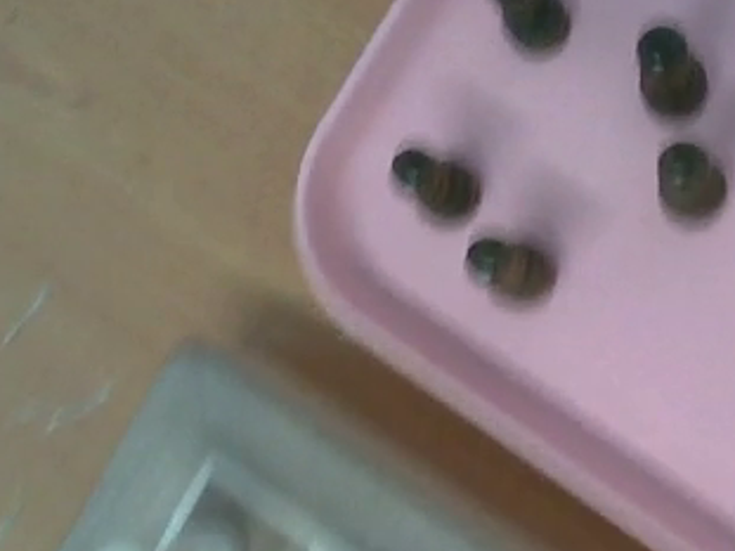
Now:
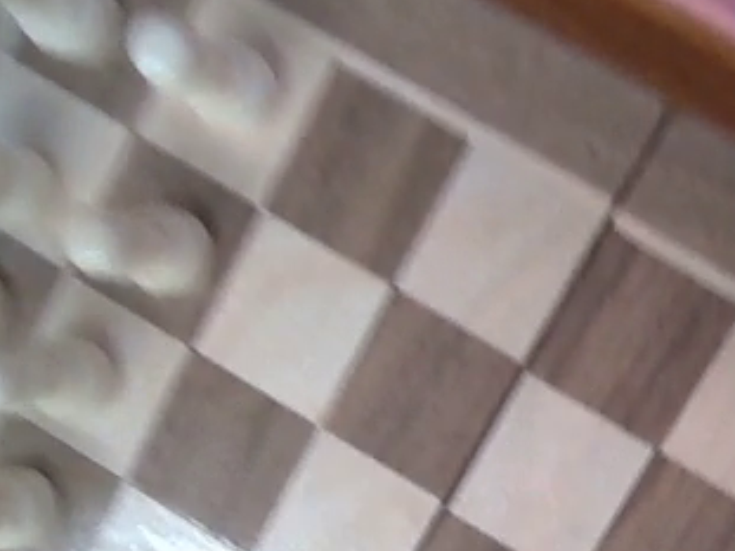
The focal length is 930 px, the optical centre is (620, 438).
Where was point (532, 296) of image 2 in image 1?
out of view
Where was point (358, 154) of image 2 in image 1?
out of view
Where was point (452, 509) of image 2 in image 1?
out of view
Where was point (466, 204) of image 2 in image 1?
out of view
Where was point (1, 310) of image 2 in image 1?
out of view
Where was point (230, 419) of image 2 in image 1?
out of view
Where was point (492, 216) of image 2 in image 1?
out of view
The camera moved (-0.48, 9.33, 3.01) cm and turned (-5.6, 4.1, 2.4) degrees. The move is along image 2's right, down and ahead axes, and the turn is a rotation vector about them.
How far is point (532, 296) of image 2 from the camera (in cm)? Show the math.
Match in image 1: out of view, so can't triangulate
Depth ≈ 17.0 cm
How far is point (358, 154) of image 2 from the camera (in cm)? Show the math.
Match in image 1: out of view, so can't triangulate
Depth ≈ 17.1 cm
